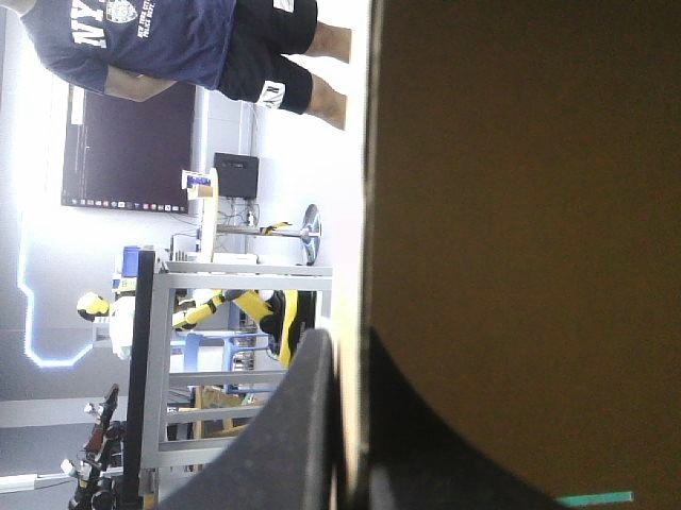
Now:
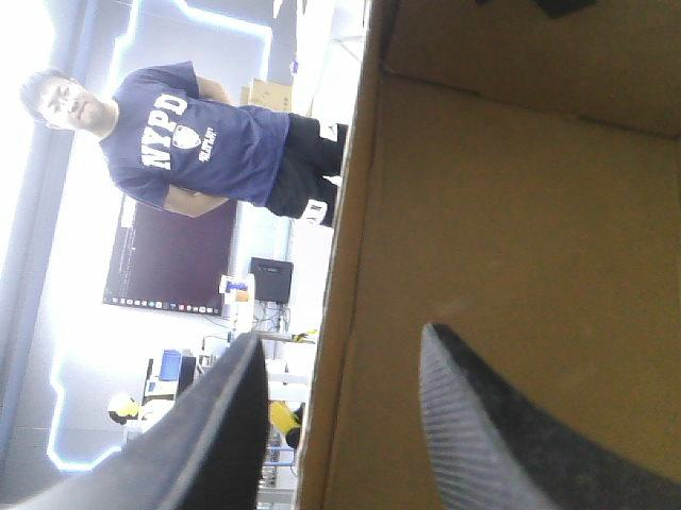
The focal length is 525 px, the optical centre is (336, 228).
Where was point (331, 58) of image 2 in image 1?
out of view
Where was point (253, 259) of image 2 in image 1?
[217, 155]
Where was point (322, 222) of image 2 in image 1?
[281, 106]
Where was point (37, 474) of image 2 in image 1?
[19, 372]
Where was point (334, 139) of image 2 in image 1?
[290, 10]
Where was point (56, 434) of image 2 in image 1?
[32, 334]
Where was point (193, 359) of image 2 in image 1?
[151, 254]
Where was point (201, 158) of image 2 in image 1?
[140, 34]
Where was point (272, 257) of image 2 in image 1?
[237, 152]
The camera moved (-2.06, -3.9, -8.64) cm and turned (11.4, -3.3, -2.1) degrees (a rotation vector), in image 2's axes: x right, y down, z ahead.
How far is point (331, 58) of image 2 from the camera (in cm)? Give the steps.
In image 1: out of view, so can't triangulate
Depth by eye ≈ 255.4 cm
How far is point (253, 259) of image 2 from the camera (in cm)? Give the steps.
In image 1: (217, 155)
Lens distortion: small
With the camera's turn undone = (217, 155) rotated by (-11.4, 3.3, 2.1) degrees = (250, 257)
Parallax in x = 250 - 253 = -3 px, too small to triangulate
Depth by eye ≈ 605.2 cm
